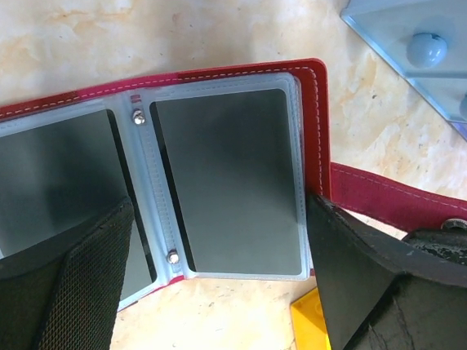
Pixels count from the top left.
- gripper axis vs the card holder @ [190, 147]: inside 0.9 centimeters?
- Nope.
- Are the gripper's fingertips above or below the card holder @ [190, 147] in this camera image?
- The gripper's fingertips appear below the card holder @ [190, 147] in the camera image.
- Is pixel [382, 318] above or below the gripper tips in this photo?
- Pixel [382, 318] appears below the gripper tips in the photo.
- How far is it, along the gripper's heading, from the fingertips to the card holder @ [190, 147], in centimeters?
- Looks like 1.5 centimeters.
